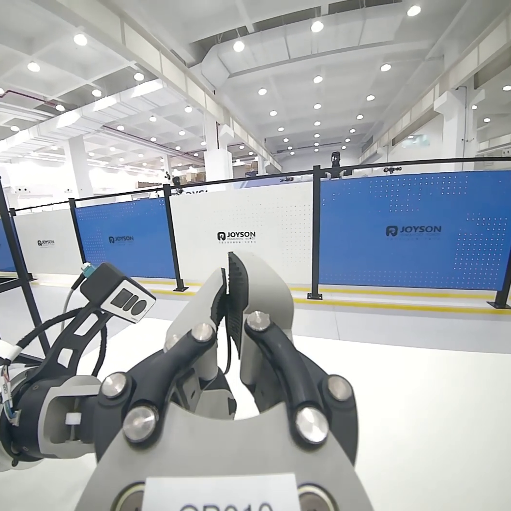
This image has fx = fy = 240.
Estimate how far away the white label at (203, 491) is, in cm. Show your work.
Real size ≈ 3.1 cm
Endpoints: (143, 491), (297, 491)
Size in pixels = 297 - 143 = 154 px
Distance from the camera = focal length · real size / size in pixels = 240 · 3.1 / 154 = 4.8 cm
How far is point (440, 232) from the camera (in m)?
1.77
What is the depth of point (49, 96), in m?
3.94
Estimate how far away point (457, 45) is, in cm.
289.2
